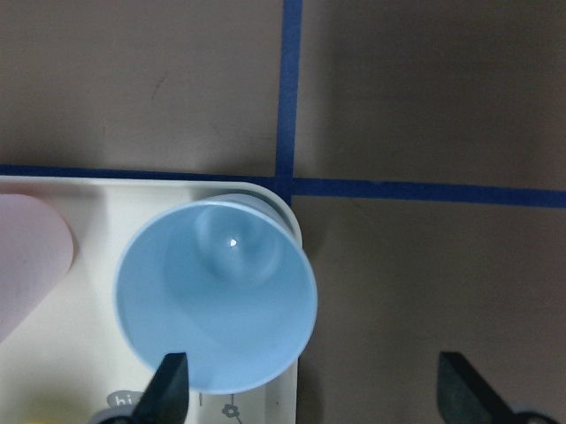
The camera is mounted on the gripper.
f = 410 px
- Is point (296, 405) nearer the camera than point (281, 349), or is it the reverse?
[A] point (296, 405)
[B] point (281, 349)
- B
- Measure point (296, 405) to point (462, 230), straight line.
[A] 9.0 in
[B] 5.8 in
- B
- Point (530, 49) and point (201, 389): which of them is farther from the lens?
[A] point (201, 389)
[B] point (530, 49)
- B
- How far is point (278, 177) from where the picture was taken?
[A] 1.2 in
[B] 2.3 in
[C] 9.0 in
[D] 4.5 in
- C
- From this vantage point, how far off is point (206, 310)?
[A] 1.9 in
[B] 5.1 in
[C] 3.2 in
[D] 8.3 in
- D
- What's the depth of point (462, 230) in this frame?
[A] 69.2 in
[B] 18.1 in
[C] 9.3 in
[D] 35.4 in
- C
